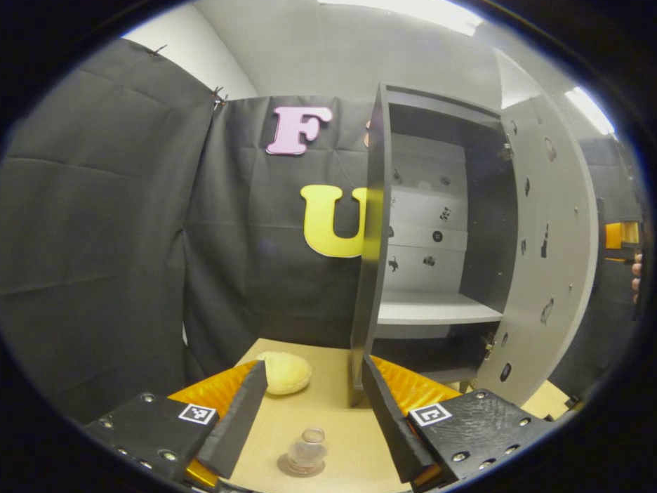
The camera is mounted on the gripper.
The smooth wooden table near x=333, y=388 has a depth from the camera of 0.58 m.
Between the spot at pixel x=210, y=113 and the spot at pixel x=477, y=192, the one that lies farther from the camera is the spot at pixel x=210, y=113.
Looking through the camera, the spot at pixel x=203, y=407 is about 0.07 m away.
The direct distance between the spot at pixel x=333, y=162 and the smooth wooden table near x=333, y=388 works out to 1.00 m.
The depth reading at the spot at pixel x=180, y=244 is 0.82 m.
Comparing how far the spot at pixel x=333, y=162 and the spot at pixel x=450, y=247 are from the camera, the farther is the spot at pixel x=333, y=162.
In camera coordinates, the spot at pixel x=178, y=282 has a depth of 0.79 m.
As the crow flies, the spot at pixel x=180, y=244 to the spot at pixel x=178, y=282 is 0.19 m.
